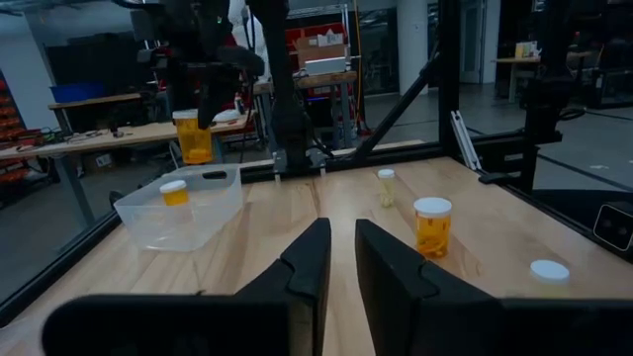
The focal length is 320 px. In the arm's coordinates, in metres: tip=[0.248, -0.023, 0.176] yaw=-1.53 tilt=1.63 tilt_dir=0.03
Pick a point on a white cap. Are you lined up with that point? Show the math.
White cap: at (433, 208)
Going straight down, the gripper lands: below the picture
Gap right in the picture ≈ 0.120 m
Gap up in the picture ≈ 0.268 m
Picture right, in the arm's axes = (cos(yaw), sin(yaw)) = (cos(-1.53), sin(-1.53)) = (0.041, -0.999)
Picture up, in the arm's axes = (-sin(yaw), cos(yaw)) = (0.999, 0.041)
Move = gap right × picture right + gap up × picture up = 0.120 × (0.041, -0.999) + 0.268 × (0.999, 0.041) = (0.273, -0.109) m
New position = tip + move = (0.248, -0.023) + (0.273, -0.109) = (0.521, -0.132) m
Length of the move = √(0.273² + (-0.109)²) = 0.294 m
Lined up (within 0.02 m)? 0.294 ≥ 0.02, so no
